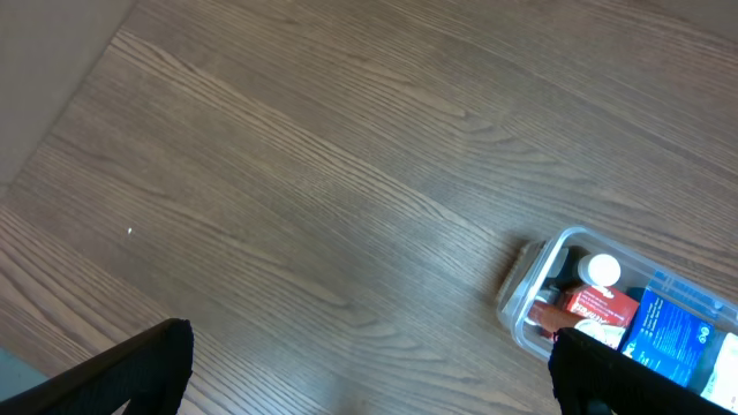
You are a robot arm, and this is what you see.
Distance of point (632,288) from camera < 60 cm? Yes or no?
Yes
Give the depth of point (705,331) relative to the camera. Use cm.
41.1
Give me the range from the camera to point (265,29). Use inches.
19.7
